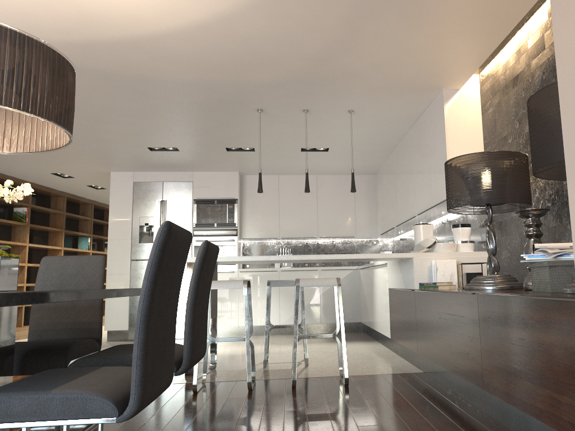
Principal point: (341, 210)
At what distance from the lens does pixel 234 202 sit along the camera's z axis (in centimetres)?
760

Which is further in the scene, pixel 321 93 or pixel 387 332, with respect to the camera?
pixel 387 332

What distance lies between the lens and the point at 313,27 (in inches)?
133

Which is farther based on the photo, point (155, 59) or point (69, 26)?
point (155, 59)

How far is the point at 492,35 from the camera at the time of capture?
11.7ft

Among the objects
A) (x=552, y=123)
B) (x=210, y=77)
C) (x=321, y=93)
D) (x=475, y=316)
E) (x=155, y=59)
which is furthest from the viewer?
(x=321, y=93)

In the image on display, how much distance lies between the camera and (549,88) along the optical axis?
87.2 inches

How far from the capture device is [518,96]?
12.5 ft

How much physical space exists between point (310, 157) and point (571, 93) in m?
5.62

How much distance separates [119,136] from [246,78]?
234cm

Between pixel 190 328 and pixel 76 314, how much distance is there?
1.19 m

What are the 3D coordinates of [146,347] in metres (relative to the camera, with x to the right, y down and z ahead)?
(-0.56, 0.39, 1.42)

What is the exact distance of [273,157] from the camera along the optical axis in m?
6.88

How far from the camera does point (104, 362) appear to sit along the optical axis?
2.03 m

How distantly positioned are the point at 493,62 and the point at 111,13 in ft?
9.83

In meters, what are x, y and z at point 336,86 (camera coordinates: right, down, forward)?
(-0.05, -1.11, 4.43)

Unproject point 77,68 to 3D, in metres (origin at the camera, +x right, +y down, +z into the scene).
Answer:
(-2.11, -1.13, 3.94)

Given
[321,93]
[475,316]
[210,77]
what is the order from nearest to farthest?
[475,316] < [210,77] < [321,93]

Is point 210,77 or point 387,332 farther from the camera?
point 387,332

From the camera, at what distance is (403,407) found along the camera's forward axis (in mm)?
3000

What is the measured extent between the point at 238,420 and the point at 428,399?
47.2 inches

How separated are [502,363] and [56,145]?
2384 millimetres

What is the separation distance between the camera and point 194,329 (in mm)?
2119
